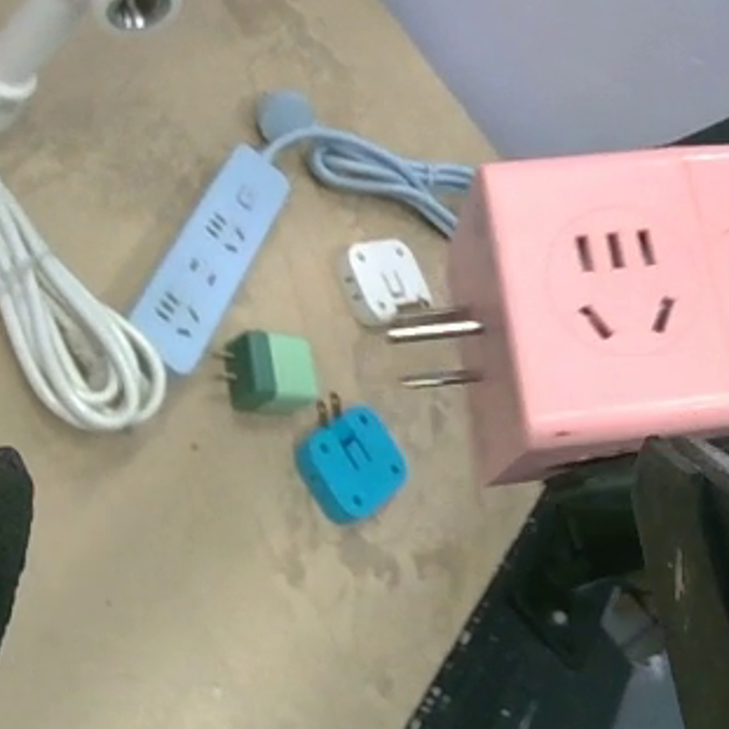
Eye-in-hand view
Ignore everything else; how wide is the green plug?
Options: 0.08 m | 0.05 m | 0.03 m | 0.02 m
0.05 m
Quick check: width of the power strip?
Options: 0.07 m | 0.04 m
0.04 m
